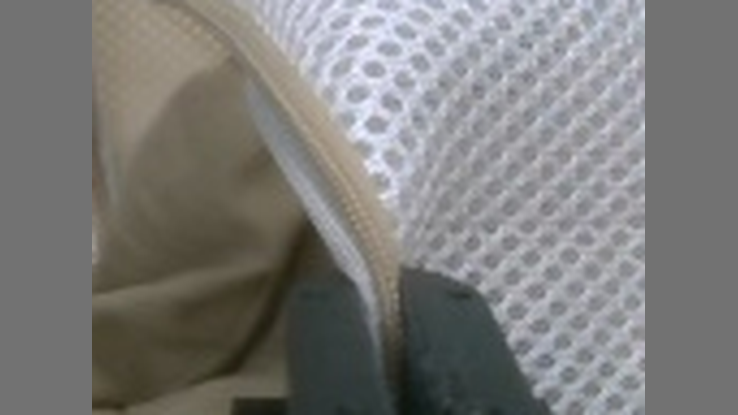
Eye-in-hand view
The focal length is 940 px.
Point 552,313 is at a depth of 14.4 centimeters.
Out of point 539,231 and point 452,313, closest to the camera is point 452,313.
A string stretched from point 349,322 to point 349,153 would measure 2.8 centimeters.
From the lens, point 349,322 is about 9.6 centimeters away.
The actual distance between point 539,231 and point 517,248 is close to 0.5 centimeters.
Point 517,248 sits 14.2 centimeters from the camera.
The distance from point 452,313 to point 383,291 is 1.1 centimeters.
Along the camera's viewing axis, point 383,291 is 10.6 centimeters out.
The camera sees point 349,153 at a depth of 11.7 centimeters.
